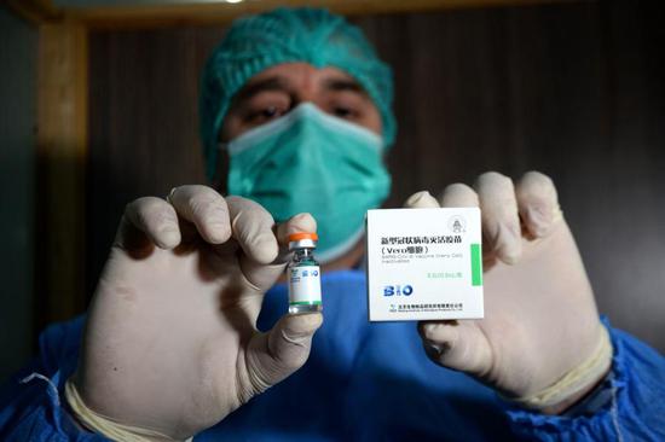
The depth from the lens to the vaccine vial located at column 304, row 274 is 16.1 in.
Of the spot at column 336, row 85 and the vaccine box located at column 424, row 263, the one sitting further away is the spot at column 336, row 85.
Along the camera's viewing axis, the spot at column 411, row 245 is 16.6 in out.
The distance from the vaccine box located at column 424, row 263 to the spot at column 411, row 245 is 0.5 in.
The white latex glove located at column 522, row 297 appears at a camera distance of 18.8 in.
